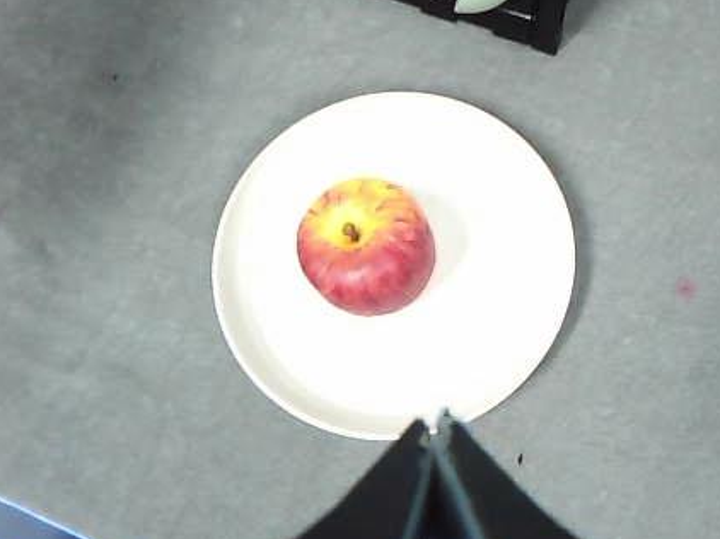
Planning a pinch grasp: is the apple narrower than the 10 centimeters finger gap? (yes/no)

Yes.

Please report the distance between the lens and the apple. Report lengths in centimetres.

I'd say 39.0 centimeters.

